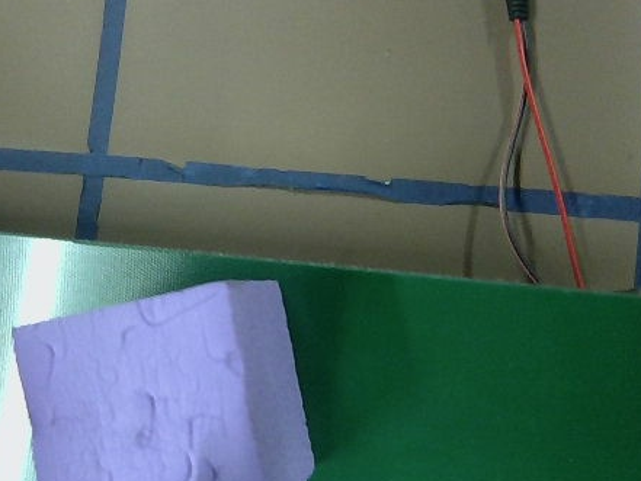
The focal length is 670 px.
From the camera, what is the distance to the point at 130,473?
16.0 cm

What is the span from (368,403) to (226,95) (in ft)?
0.509

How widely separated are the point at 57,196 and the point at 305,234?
0.376 ft

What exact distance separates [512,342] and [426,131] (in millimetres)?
112

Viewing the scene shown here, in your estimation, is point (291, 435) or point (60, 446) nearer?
point (60, 446)

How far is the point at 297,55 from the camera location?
297 millimetres

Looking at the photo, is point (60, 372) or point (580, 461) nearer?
point (60, 372)

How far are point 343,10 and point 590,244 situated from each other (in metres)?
0.143

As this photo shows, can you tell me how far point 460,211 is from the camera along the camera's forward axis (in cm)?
28.4

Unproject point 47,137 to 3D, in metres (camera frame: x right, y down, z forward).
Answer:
(-0.124, -0.047, 0.304)

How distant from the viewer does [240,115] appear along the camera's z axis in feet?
0.974

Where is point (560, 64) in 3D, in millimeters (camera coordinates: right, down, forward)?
(99, -73, 287)

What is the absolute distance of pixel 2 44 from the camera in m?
0.311

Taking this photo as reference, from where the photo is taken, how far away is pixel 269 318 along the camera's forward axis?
19.5cm

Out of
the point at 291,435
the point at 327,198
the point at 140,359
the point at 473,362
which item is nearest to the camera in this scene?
the point at 140,359

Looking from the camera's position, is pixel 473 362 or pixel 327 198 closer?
pixel 473 362

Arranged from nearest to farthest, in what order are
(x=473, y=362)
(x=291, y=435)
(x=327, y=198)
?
1. (x=291, y=435)
2. (x=473, y=362)
3. (x=327, y=198)

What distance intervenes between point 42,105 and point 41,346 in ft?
0.572

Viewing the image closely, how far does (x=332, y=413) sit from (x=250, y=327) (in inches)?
2.17

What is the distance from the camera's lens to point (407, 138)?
0.948 ft

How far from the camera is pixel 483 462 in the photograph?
0.207m

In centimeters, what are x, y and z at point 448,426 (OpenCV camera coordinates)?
(4.0, 5.8, 20.9)

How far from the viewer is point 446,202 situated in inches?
11.20
